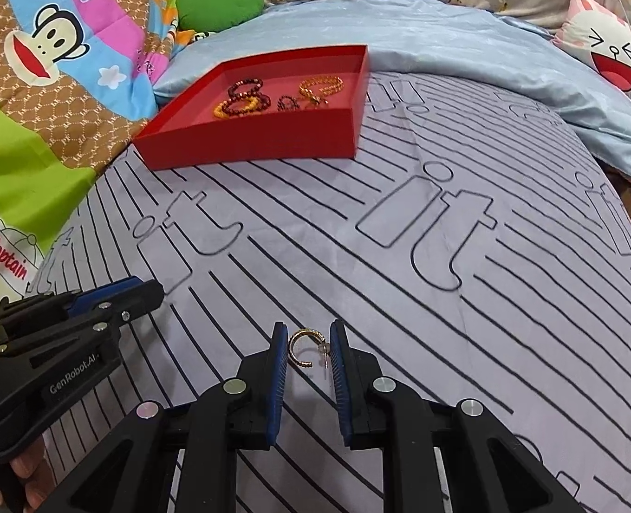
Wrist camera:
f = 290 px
Given pixel (509, 55) and the red tray at (252, 141), the farther one from the lens is pixel (509, 55).
Given pixel (395, 74) and pixel (490, 393), the farther one from the lens is pixel (395, 74).
Given pixel (316, 405) and pixel (189, 217), the farther one from the lens is pixel (189, 217).
Given pixel (127, 238) and pixel (100, 197), the farther one from the lens is pixel (100, 197).
The distance of the red tray at (252, 141) from pixel (316, 405) is about 21 cm.
